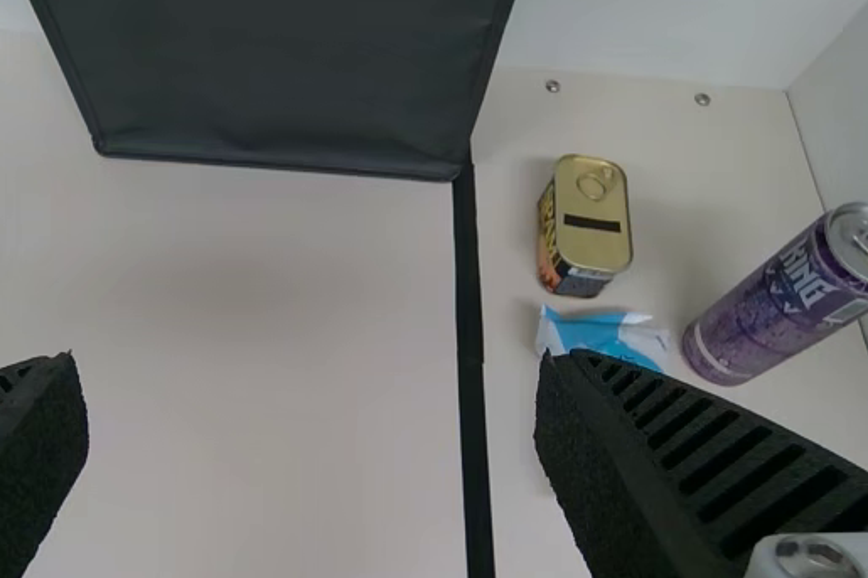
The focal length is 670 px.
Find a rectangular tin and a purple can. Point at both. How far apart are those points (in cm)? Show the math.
Rectangular tin: at (585, 228), depth ≈ 47.2 cm
Purple can: at (787, 300), depth ≈ 38.4 cm
Difference across the image ≈ 10.5 cm
Depth difference = 47.2 - 38.4 = 8.8 cm
Total distance = sqrt(difference across the image^2 + depth difference^2) = sqrt(10.5^2 + 8.8^2) = 13.7 cm
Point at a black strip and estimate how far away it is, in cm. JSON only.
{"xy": [474, 432], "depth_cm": 45.1}
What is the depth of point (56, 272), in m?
0.479
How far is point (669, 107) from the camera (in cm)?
59.3
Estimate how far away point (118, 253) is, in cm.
48.9
